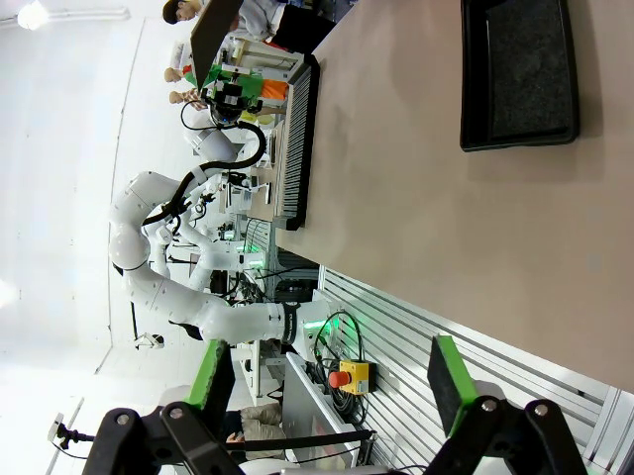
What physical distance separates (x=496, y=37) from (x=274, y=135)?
6.330 ft

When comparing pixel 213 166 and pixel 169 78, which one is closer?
pixel 213 166

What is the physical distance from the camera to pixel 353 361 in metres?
0.86

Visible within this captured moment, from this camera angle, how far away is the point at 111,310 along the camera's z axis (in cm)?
502.9

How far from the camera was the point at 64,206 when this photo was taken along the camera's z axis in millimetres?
4506

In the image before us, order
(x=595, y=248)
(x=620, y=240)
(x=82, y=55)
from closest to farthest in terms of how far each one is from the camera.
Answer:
1. (x=620, y=240)
2. (x=595, y=248)
3. (x=82, y=55)

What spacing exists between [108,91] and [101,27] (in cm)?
113.2

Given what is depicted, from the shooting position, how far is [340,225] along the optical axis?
705 millimetres

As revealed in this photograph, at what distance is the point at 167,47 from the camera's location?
4.53 meters

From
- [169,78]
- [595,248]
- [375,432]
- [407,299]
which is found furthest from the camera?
[169,78]

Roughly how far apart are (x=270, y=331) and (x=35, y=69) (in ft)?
19.54

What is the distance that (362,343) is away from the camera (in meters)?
0.89

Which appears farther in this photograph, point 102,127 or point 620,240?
point 102,127

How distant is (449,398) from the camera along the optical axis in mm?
103

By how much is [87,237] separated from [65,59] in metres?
2.88

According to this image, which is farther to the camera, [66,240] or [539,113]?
[66,240]

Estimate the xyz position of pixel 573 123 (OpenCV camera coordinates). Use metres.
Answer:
(0.195, -0.094, 0.213)

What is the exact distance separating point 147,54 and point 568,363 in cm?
588.8

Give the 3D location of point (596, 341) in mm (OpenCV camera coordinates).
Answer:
(211, 73, 205)

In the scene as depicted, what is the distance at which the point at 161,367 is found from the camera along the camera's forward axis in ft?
15.74

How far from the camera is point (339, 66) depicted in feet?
2.49

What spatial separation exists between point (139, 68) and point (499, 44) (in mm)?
5652

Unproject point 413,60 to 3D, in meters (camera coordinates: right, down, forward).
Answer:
(0.141, -0.275, 0.470)
